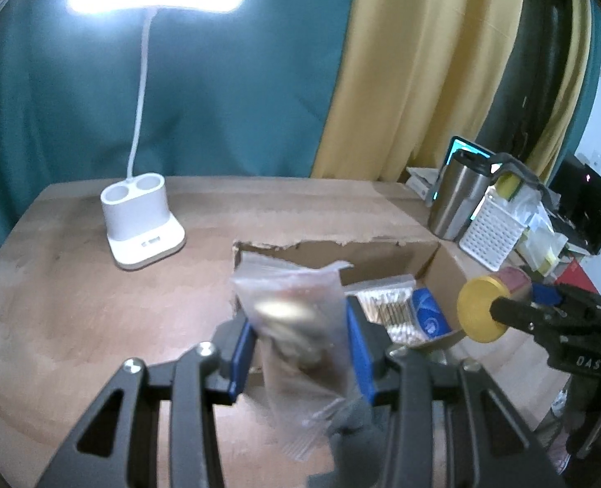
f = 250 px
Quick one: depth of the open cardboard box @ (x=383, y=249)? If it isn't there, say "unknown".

0.274 m

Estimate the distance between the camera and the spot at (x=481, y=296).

0.155 m

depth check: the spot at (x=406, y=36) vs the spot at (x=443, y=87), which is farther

The spot at (x=443, y=87)

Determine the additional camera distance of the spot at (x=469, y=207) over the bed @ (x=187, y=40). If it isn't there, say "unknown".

unknown

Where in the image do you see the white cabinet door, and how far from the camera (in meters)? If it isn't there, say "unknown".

unknown

